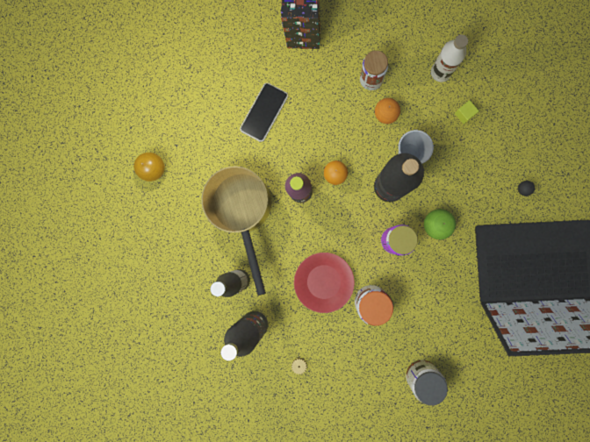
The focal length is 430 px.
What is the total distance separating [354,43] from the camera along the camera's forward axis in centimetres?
120.6

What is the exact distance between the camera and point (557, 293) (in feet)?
3.65

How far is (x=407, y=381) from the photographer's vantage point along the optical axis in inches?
44.15

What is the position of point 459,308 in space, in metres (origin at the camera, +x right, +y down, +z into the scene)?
(0.446, 0.236, 1.145)

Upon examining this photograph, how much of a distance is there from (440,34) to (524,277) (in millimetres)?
707

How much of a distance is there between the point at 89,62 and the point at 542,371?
4.958 ft

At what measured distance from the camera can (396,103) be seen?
3.717 ft

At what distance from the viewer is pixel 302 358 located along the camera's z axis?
1170 mm

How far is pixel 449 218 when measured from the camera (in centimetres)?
109.0

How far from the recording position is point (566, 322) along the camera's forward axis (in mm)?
1033

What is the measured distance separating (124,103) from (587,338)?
1345 millimetres

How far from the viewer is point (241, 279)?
3.552ft

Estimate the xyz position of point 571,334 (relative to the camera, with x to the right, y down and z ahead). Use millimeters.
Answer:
(659, 272, 997)

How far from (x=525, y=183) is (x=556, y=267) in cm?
24.1

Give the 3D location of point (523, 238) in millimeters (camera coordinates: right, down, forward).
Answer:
(615, 49, 1129)

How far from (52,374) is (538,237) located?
1.37 m

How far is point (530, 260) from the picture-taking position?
3.688 ft

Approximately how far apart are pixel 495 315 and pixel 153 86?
111.5 centimetres
